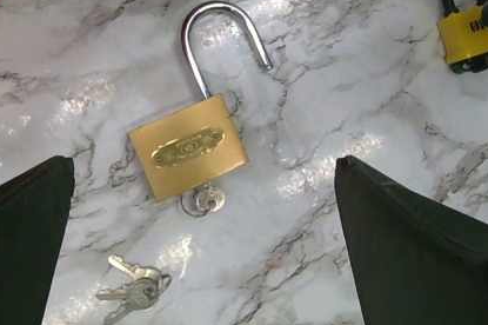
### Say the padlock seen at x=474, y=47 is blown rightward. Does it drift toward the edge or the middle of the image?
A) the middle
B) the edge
B

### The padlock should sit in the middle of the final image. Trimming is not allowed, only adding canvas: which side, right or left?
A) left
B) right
B

